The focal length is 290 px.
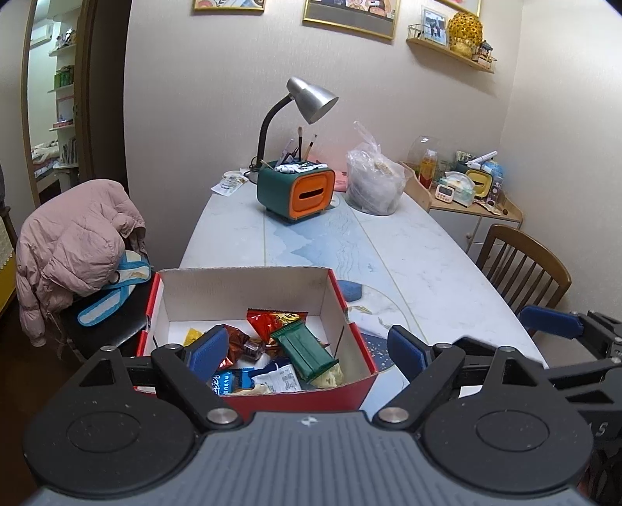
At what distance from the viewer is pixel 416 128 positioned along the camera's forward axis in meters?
1.196

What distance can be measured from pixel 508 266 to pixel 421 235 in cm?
55.9

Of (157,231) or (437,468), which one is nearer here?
(437,468)

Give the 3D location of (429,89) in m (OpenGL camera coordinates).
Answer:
(0.538, 0.745, -1.099)

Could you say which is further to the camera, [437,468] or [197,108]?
[197,108]

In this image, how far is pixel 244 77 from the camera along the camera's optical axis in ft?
3.258

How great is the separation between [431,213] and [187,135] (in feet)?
3.404

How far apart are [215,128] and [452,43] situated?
1090 mm

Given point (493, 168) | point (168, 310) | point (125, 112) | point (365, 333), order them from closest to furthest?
point (168, 310) < point (365, 333) < point (125, 112) < point (493, 168)

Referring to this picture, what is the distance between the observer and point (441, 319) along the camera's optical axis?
55.4 cm

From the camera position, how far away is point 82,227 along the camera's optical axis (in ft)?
2.423

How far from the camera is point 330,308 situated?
18.08 inches

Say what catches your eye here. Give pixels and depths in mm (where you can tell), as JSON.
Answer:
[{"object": "green ridged packet", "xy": [308, 351], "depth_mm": 367}, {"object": "silver gooseneck lamp", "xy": [310, 99], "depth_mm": 844}, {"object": "pink quilted jacket", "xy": [73, 249], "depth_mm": 693}, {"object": "knotted clear plastic bag", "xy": [374, 183]}, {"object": "red crinkled bag", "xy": [272, 318], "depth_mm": 423}, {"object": "green-and-orange tissue holder", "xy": [298, 191], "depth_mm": 754}]

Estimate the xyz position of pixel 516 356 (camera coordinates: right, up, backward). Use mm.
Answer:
(69, -34, -76)

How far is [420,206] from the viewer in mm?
1081

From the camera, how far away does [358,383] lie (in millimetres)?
298

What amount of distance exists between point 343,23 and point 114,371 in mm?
1285

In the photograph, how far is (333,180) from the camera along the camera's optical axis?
841 millimetres
